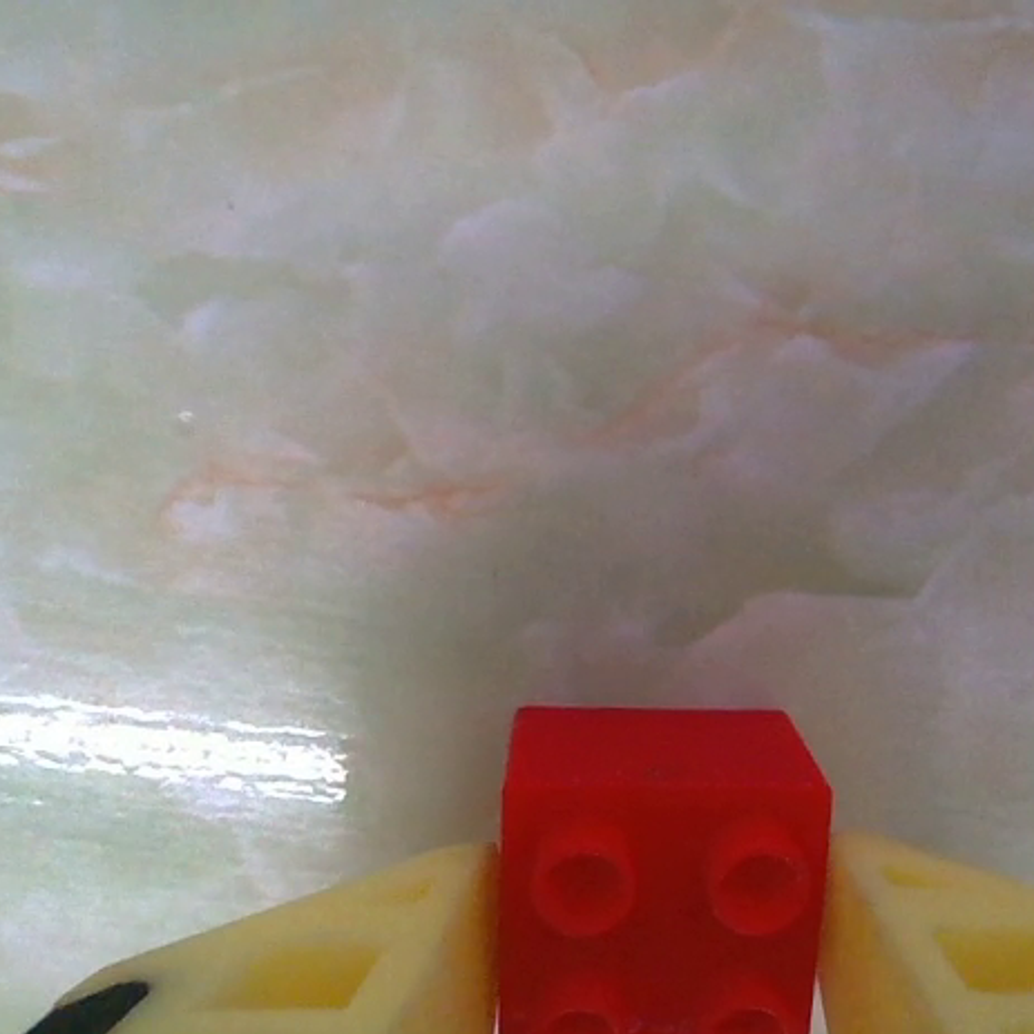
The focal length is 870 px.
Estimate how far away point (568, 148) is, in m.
0.088
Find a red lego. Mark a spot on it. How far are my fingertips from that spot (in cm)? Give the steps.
Where the fingertips would meet: pixel (656, 878), depth ≈ 9.3 cm
Red lego: pixel (662, 831), depth ≈ 8.3 cm
Forward = object depth − fingertip depth = 8.3 − 9.3 = -1.0 cm
Right of the fingertips ≈ 0.0 cm
Down from the fingertips ≈ -0.8 cm
Distance = √(forward² + right² + down²) = √((-1.0)² + 0.0² + (-0.8)²) = 1.3 cm
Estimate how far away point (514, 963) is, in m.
0.085
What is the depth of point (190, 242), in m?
0.087
